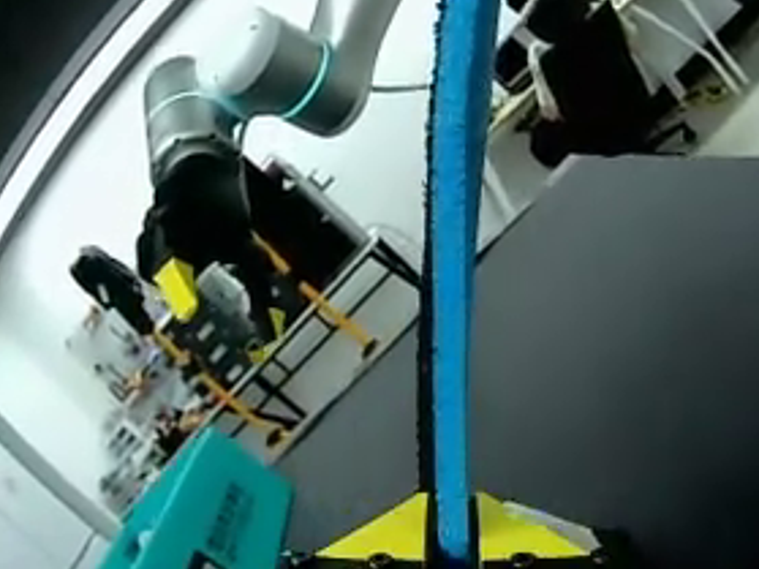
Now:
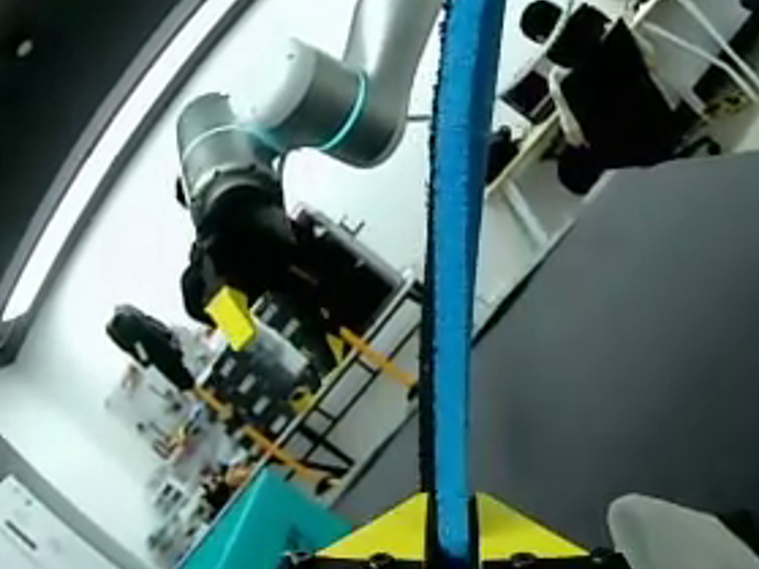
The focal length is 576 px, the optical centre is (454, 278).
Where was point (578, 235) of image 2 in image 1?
[539, 212]
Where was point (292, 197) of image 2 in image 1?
[262, 151]
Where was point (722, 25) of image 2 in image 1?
[710, 16]
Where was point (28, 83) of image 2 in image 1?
[11, 19]
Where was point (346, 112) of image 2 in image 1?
[308, 82]
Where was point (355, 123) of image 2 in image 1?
[316, 93]
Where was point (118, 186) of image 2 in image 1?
[91, 127]
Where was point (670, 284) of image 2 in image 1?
[611, 279]
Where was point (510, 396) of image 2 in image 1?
hidden
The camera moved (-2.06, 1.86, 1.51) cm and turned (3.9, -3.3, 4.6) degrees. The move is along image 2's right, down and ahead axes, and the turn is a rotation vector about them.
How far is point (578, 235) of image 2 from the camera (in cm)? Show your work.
In image 1: (539, 212)
Lens distortion: small
Without the rotation = (539, 212) rotated by (-3.9, 3.3, -4.6) degrees = (569, 243)
Shift in x = 569 - 578 = -9 px, too small to triangulate
Depth by eye ~ 87.8 cm
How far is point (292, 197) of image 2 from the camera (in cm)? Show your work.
In image 1: (262, 151)
Lens distortion: too large to triangulate
Depth by eye ~ 309.3 cm
